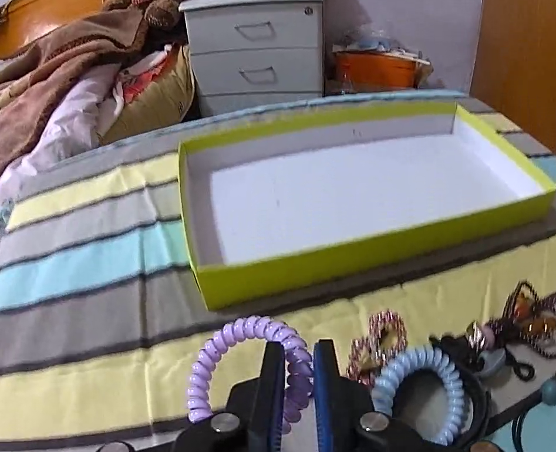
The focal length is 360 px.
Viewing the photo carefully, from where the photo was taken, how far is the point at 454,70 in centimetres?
129.7

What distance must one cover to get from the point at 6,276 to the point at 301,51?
36.64 inches

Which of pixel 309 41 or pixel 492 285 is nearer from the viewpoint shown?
pixel 492 285

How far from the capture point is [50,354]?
7.21 inches

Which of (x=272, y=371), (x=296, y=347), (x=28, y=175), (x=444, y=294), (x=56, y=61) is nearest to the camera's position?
(x=272, y=371)

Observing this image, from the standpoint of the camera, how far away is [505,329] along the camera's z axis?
16.7 cm

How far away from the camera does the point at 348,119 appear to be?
31.8 cm

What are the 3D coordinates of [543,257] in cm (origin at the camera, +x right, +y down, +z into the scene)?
(19.7, 1.9, 21.5)

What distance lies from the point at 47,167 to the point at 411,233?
55.7 cm

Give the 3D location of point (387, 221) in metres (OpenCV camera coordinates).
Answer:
(0.077, -0.004, 0.249)

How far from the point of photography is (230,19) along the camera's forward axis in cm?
89.3

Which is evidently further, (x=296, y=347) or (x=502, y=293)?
(x=502, y=293)

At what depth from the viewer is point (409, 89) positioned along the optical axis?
1.178m

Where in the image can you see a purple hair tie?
(238,354)

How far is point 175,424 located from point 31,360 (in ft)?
0.364

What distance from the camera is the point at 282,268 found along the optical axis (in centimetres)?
19.3

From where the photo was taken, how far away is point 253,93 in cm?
104.8

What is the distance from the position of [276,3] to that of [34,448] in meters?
1.025
